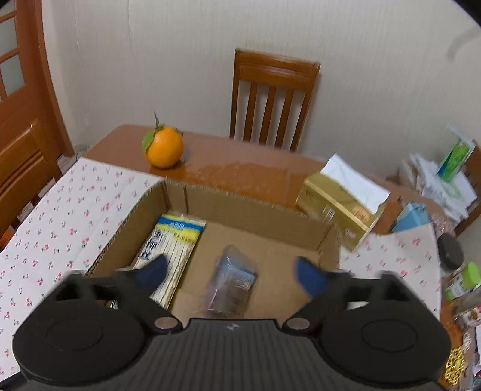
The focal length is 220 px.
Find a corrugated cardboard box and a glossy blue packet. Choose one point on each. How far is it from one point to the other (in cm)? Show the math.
Corrugated cardboard box: pixel (249, 207), depth ≈ 29.4 cm
Glossy blue packet: pixel (231, 283), depth ≈ 25.0 cm
Difference in the image plane ≈ 9.0 cm
Depth difference = 29.4 - 25.0 = 4.4 cm
Total distance = √(difference in the image plane² + depth difference²) = √(9.0² + 4.4²) = 10.0 cm
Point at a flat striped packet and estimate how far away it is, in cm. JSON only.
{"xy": [171, 244], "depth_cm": 28.6}
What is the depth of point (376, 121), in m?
0.900
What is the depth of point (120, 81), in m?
1.149
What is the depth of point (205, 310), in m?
0.240
